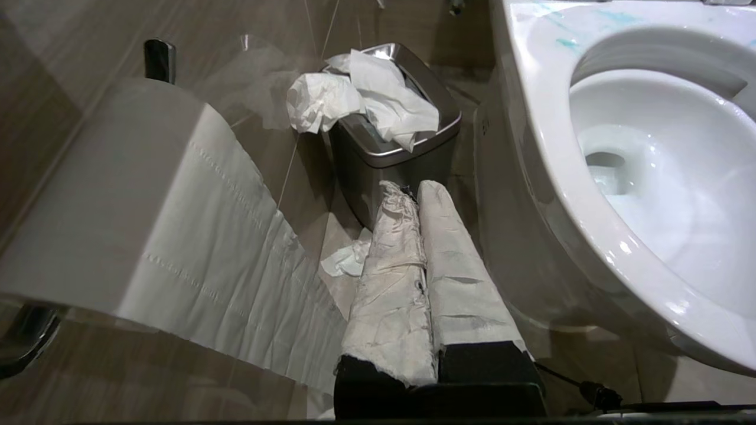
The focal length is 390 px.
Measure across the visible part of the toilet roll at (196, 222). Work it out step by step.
Actual size ≈ 10.2 cm
Edge pixels: (163, 330), (227, 123)
Size in the image = √((227 − 163)² + (330 − 123)²) = 217 px
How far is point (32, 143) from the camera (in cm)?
19.2
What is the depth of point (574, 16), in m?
0.491
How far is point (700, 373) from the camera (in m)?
0.683
